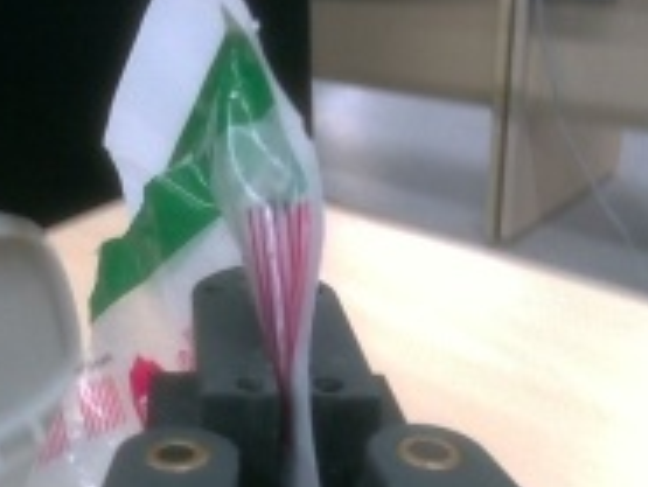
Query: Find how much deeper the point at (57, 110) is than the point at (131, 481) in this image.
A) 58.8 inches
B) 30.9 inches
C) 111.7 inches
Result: B
